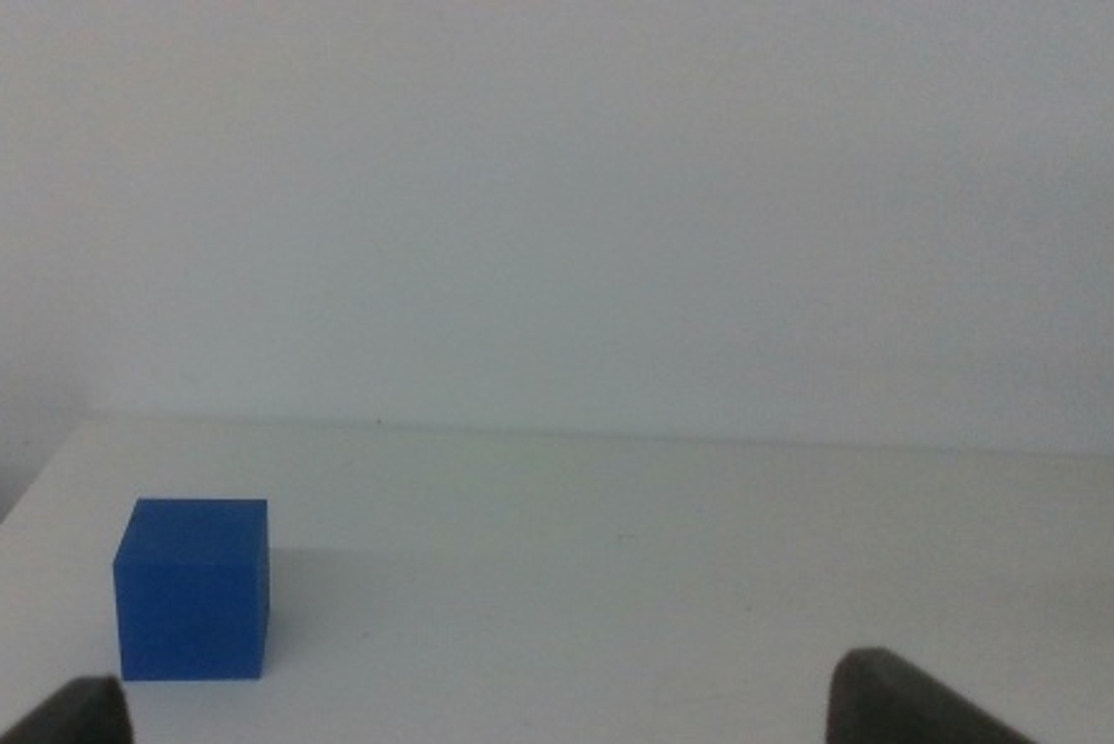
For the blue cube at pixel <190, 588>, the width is 55 mm.
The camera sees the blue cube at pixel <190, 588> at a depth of 417 mm.
